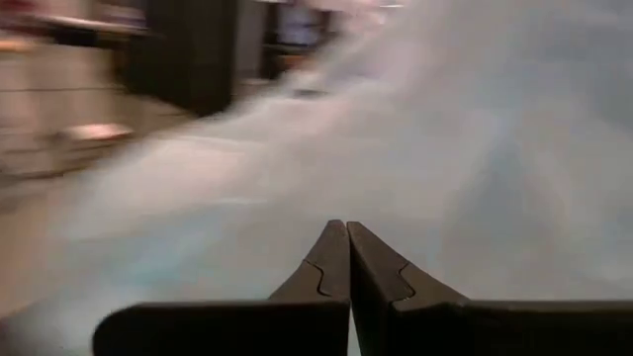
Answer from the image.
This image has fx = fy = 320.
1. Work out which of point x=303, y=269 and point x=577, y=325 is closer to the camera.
Weighing point x=303, y=269 against point x=577, y=325 for camera distance, the nearer is point x=577, y=325.
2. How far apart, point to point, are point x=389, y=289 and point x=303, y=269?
As the crow flies, point x=389, y=289 to point x=303, y=269 is 0.019 m.
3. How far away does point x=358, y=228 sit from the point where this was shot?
Seen from the camera, point x=358, y=228 lies at a depth of 0.096 m.
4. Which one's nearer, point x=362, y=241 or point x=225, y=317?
Out of point x=362, y=241 and point x=225, y=317, closest to the camera is point x=225, y=317.
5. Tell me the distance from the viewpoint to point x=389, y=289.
Point x=389, y=289 lies at roughly 0.062 m from the camera.
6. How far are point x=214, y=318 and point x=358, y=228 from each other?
Point x=214, y=318 and point x=358, y=228 sit about 0.066 m from each other.
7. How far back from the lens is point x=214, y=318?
Along the camera's viewing axis, point x=214, y=318 is 0.034 m out.
